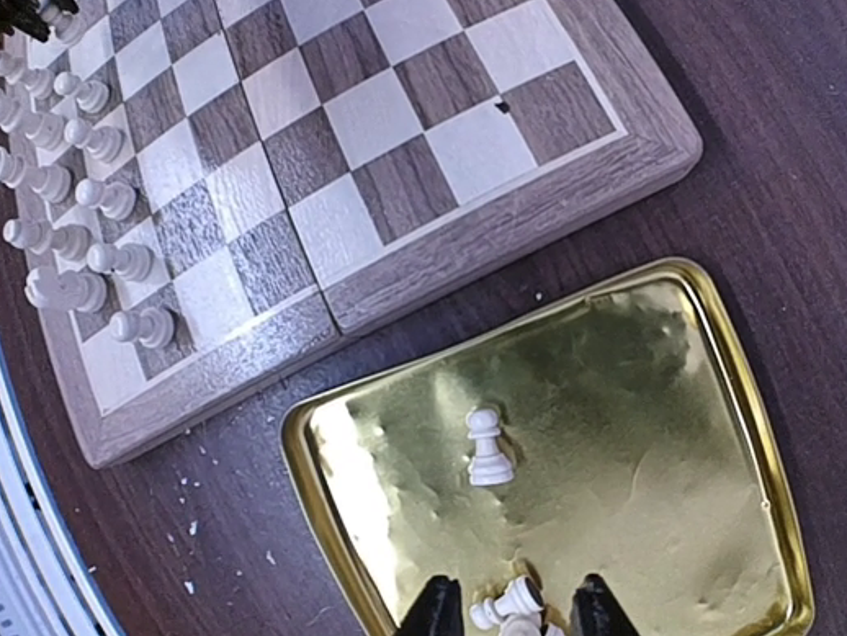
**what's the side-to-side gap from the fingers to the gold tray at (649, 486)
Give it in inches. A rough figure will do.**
2 inches right

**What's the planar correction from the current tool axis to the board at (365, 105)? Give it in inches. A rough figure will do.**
2 inches left, 3 inches up

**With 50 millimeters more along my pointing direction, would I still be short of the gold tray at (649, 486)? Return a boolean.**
true

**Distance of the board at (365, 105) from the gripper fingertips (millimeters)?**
168 millimeters

